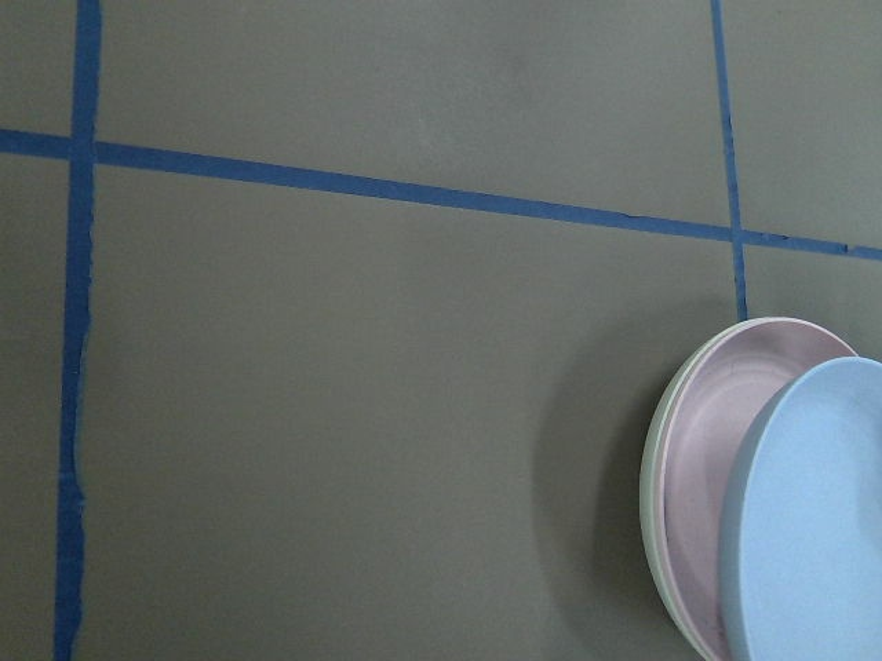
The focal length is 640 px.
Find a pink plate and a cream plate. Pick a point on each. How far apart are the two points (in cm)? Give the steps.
Pink plate: pixel (698, 468), depth ≈ 39.4 cm
Cream plate: pixel (649, 503), depth ≈ 35.9 cm
Offset in the image plane ≈ 4.3 cm
Depth offset = 39.4 − 35.9 = 3.5 cm
Total distance = √(offset in the image plane² + depth offset²) = √(4.3² + 3.5²) = 5.5 cm
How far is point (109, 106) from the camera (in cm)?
28.2
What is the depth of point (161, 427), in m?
0.278
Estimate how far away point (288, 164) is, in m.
0.314
